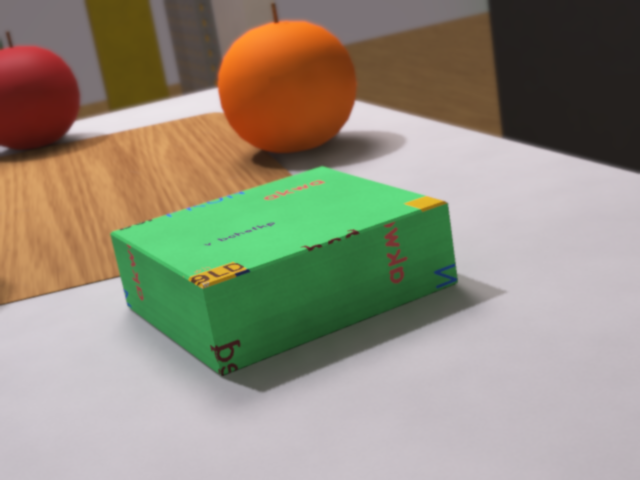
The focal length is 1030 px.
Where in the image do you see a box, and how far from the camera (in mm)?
[284, 264], 297 mm

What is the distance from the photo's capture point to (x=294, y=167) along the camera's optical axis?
1.658ft

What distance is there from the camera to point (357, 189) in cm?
34.9

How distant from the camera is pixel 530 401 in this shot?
0.253 m

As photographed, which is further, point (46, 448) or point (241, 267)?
point (241, 267)

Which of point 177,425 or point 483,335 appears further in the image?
point 483,335

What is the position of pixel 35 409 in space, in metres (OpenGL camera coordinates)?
(-0.081, -0.048, -0.294)

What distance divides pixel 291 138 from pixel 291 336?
218 mm

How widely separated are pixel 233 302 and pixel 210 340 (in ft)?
0.042

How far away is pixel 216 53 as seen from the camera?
140.91 inches

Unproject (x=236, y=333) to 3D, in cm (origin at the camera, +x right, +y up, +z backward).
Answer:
(-2.4, -2.7, -29.3)

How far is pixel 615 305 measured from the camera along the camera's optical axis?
297mm

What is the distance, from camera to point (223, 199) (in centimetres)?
36.5

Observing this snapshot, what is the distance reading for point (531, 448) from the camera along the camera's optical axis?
23.3 centimetres

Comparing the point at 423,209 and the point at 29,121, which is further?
the point at 29,121

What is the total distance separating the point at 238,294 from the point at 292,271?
0.018 metres

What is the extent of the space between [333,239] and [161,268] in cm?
5.3

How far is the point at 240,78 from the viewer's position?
50.0 centimetres
